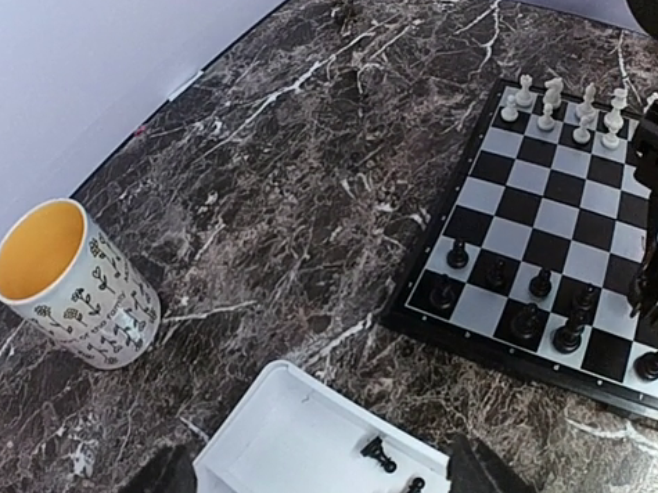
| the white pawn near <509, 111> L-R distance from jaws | right: 17 cm |
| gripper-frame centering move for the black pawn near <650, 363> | right: 21 cm / down: 9 cm |
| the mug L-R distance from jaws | left: 15 cm |
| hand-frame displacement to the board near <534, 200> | right: 17 cm / down: 4 cm / forward: 26 cm |
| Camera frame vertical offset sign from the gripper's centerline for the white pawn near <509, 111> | up |
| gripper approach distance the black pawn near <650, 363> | 12 cm |
